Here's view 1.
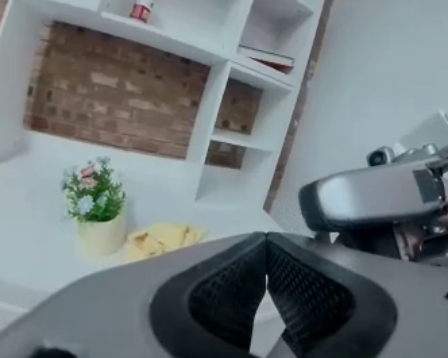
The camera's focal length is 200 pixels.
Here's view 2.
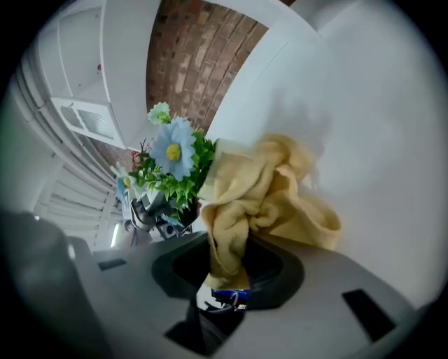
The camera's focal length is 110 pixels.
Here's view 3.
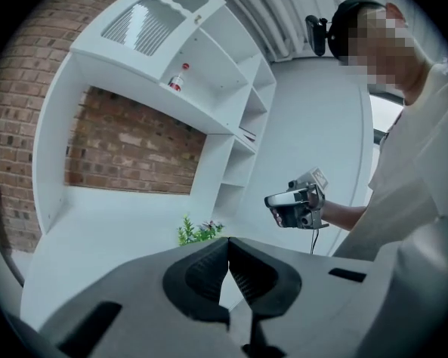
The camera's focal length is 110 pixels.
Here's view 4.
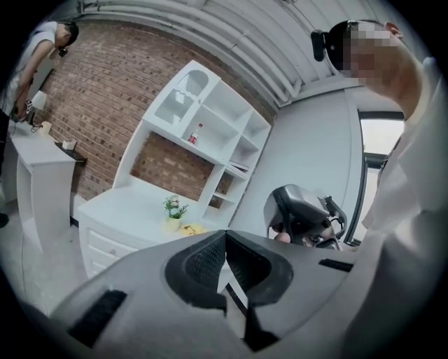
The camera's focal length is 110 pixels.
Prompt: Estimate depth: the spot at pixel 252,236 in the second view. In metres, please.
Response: Somewhere near 0.083 m.

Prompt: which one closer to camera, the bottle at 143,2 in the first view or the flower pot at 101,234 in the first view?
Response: The flower pot is closer to the camera.

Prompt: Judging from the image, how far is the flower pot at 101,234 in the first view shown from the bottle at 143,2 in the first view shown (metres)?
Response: Looks like 0.687 m.

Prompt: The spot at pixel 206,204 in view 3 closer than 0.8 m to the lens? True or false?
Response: true

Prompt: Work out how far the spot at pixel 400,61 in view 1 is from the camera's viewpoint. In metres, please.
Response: I'd say 0.583 m.

